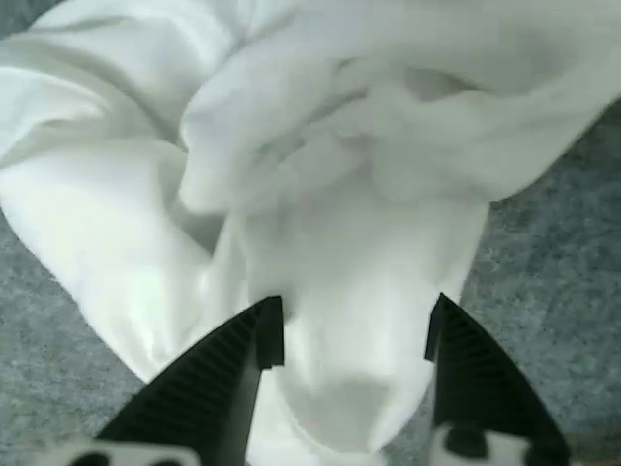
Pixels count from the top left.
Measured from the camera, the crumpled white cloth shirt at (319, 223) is 12.3 centimeters away.
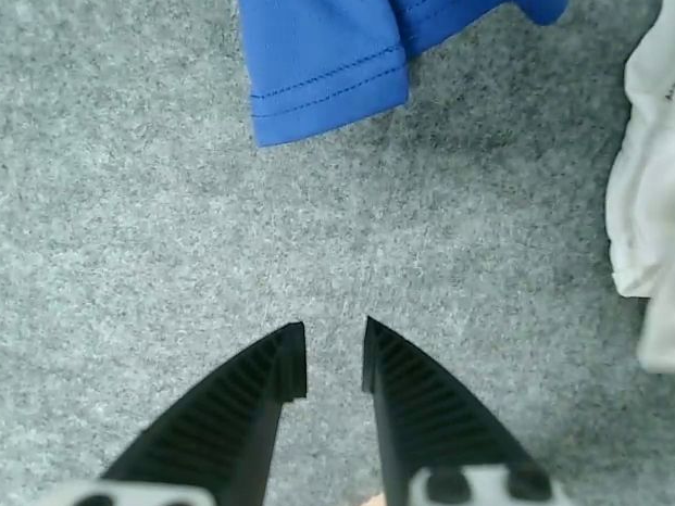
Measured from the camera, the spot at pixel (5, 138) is 18.8 centimeters away.
